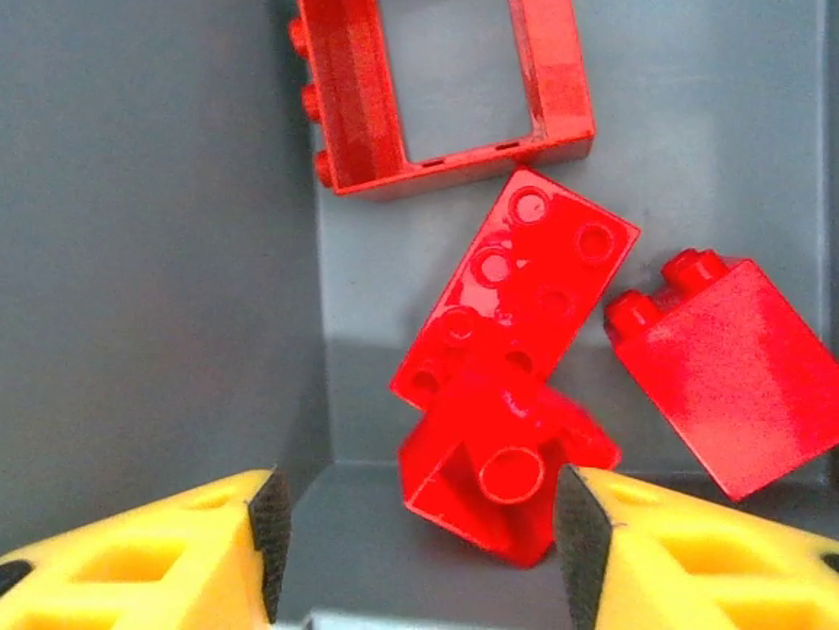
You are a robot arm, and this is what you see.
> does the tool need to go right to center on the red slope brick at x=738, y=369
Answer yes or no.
yes
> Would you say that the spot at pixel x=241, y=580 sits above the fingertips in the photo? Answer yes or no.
no
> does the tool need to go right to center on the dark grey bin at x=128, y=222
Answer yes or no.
no
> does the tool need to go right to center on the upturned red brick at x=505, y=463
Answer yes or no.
yes
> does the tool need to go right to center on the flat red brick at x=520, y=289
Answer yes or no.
yes
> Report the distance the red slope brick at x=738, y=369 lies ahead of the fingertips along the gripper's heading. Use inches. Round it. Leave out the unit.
1
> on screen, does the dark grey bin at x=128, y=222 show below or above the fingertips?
above
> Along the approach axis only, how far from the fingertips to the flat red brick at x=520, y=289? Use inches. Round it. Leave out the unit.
2
